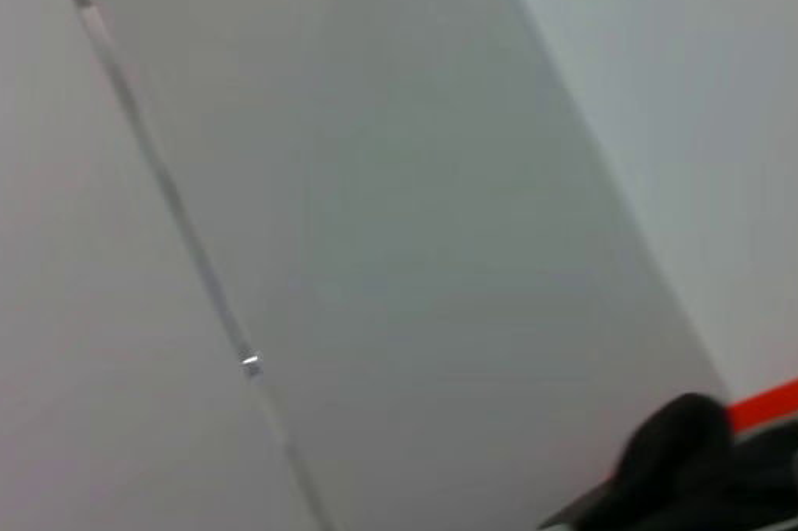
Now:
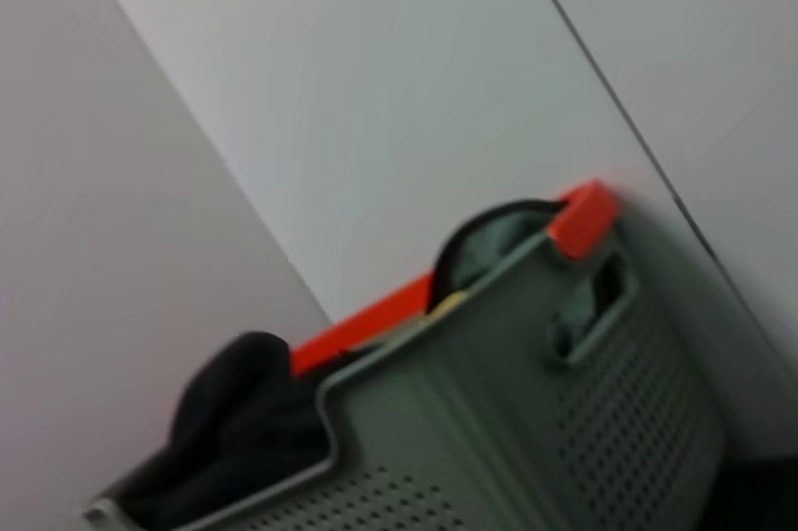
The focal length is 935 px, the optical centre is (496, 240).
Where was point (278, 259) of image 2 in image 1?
[684, 332]
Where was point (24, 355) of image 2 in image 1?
[476, 392]
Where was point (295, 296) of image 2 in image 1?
[698, 369]
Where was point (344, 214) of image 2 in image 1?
[759, 295]
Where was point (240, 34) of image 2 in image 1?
[676, 126]
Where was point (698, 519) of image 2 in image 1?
out of view
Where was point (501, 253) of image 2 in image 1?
out of view
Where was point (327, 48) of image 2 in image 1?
[764, 140]
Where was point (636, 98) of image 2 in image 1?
out of view
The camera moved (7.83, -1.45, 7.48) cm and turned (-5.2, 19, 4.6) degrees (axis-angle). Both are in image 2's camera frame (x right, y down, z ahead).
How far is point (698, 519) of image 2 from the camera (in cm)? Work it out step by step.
In image 1: out of view, so can't triangulate
Depth ≈ 53.5 cm
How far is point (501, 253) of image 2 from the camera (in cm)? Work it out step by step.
In image 1: out of view, so can't triangulate
Depth ≈ 64.7 cm
